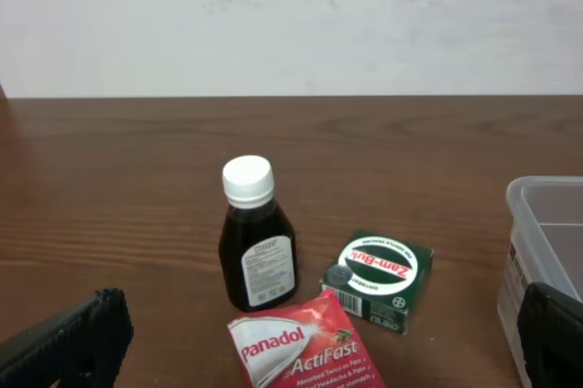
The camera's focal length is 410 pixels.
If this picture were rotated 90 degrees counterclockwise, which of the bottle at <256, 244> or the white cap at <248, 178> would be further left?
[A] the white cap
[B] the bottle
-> [A] the white cap
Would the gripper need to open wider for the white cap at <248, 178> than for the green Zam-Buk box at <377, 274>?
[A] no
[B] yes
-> [A] no
